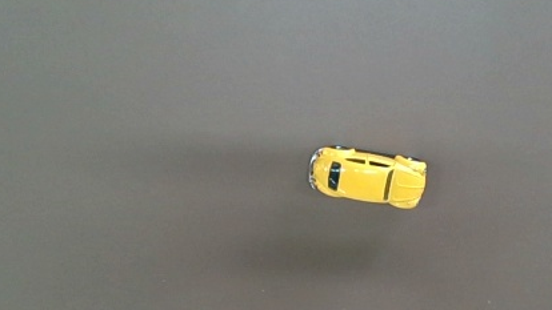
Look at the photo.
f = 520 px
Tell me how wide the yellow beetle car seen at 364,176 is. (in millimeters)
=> 46 millimeters
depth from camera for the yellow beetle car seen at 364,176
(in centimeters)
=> 46 centimeters
